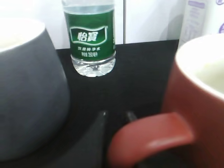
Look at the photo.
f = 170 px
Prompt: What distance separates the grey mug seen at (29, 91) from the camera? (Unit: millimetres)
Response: 112 millimeters, roughly.

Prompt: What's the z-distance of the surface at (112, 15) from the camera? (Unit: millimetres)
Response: Roughly 196 millimeters from the viewpoint.

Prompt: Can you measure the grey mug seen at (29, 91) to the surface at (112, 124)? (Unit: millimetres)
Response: About 77 millimeters, straight-line.

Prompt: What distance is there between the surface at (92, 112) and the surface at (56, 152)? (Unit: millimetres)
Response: About 49 millimeters.

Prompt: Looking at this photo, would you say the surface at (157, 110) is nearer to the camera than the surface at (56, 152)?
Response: No.

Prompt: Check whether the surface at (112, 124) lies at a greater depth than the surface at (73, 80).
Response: No.

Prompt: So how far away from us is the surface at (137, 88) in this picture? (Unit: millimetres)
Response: Maybe 201 millimeters.

